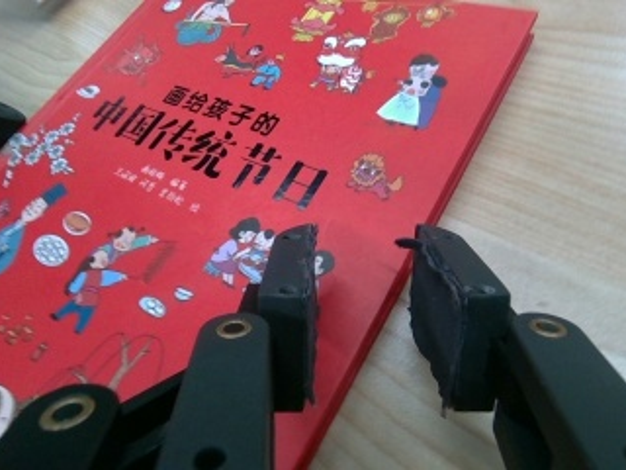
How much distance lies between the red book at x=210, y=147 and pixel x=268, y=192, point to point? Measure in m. 0.04 meters.
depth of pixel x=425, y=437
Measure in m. 0.10 meters.
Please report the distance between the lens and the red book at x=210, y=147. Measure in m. 0.15 meters.
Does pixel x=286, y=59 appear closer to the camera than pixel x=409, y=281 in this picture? No.
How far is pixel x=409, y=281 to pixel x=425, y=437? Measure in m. 0.04 meters.
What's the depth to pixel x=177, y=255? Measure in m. 0.12 meters.
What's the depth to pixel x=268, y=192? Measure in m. 0.12 meters.
